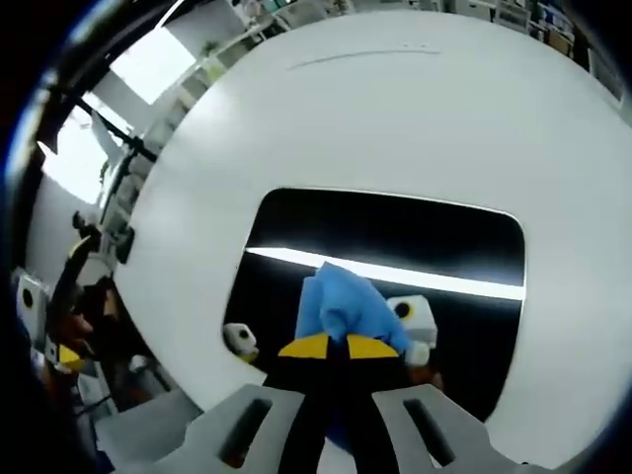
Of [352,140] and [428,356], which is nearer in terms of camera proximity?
[428,356]

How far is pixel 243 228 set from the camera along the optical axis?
0.198m

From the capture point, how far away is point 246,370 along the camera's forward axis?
14.8 cm

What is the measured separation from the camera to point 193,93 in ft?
9.199

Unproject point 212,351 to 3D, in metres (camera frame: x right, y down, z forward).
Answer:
(-0.115, 0.110, 0.166)

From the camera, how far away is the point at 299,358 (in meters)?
0.081

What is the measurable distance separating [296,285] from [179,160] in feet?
1.381

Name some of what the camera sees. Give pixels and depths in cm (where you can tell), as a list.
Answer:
- mirror [326,237]
- cloth [346,311]: 11.2 cm

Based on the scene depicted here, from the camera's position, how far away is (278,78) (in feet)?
1.035

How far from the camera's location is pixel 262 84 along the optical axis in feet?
1.092

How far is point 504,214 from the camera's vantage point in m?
0.113

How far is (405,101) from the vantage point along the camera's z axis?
185 mm

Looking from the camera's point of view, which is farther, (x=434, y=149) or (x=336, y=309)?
(x=434, y=149)

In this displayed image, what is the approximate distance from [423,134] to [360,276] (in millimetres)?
146

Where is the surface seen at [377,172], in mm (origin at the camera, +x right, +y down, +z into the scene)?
(43, -59, 166)

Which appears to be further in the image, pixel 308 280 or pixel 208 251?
pixel 208 251

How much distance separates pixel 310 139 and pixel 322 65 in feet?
0.733

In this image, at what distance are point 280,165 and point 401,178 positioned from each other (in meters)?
0.126
